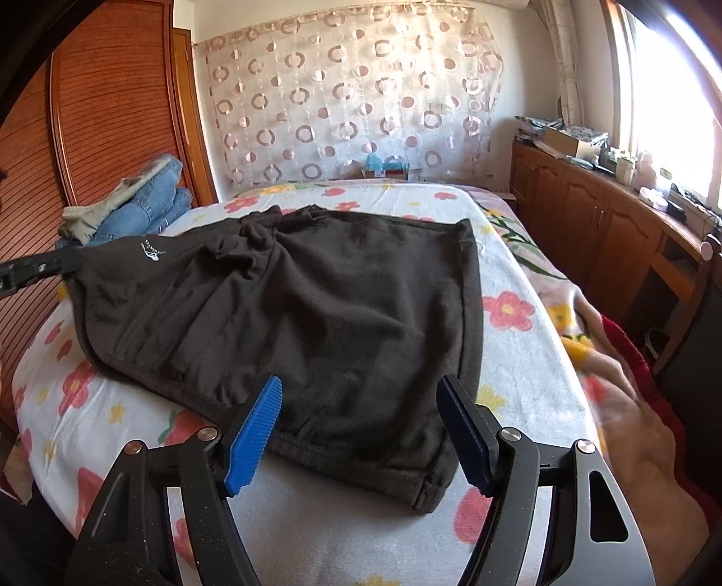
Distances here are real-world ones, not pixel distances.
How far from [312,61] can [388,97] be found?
638 mm

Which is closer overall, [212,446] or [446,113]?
[212,446]

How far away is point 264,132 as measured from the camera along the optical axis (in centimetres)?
191.9

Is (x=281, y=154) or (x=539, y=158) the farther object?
(x=281, y=154)

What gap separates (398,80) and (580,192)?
4.746 feet

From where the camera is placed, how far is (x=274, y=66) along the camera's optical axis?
1566 millimetres

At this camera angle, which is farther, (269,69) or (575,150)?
(269,69)

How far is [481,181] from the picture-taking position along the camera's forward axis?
202.7 centimetres

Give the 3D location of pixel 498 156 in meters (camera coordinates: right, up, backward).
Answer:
(1.062, 1.217, -1.877)

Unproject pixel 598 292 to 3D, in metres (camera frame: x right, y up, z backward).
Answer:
(1.155, 0.105, -1.098)

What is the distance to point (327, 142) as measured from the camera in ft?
6.535

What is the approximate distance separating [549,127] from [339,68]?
149.8cm

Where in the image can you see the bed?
[518, 360]

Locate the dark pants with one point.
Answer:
(316, 316)

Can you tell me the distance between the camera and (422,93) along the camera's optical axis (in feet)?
5.492

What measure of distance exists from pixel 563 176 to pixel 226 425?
1821 millimetres

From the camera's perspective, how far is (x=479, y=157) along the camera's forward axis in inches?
75.29

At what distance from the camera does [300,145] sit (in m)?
2.005

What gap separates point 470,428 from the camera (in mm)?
81
